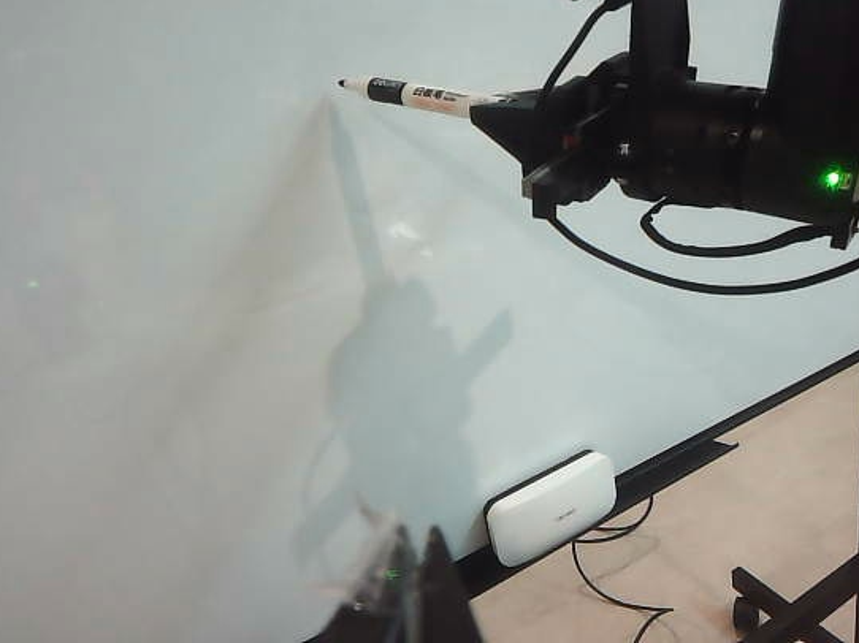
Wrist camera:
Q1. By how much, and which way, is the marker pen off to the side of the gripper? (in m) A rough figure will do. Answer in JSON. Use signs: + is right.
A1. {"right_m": -0.06}

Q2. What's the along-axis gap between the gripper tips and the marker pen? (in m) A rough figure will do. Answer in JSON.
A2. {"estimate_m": 0.41}

